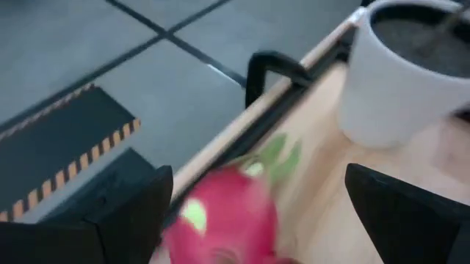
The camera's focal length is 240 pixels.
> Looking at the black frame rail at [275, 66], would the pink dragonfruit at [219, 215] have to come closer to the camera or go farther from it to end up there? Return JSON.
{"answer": "farther"}
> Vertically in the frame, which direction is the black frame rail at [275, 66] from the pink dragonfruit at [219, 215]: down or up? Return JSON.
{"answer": "up"}
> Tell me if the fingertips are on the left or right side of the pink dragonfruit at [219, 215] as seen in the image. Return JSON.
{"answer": "right"}
